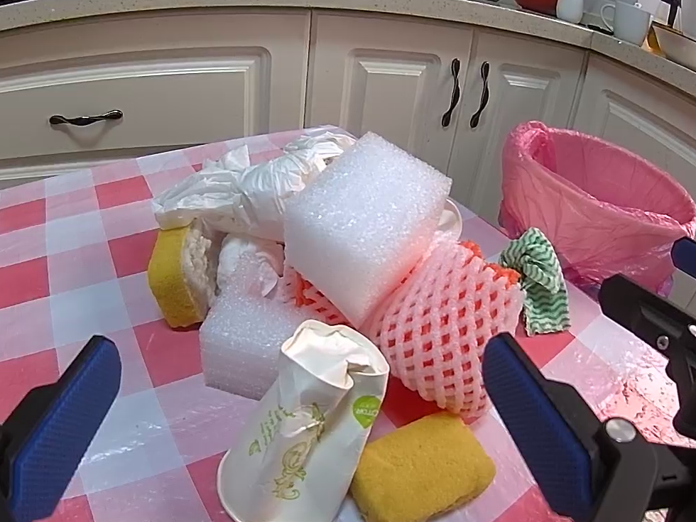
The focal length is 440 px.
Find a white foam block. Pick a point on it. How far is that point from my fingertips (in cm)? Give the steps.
Where the fingertips would meet: pixel (301, 331), depth ≈ 13.1 cm
White foam block: pixel (365, 219), depth ≈ 18.3 cm
Forward = object depth − fingertip depth = 18.3 − 13.1 = 5.2 cm
Right of the fingertips ≈ 2.7 cm
Down from the fingertips ≈ -3.4 cm
Total distance = √(forward² + right² + down²) = √(5.2² + 2.7² + (-3.4)²) = 6.8 cm
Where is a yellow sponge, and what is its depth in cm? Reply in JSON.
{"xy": [424, 469], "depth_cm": 17.3}
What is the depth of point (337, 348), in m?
0.185
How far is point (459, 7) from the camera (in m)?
0.630
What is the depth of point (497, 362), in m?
0.103
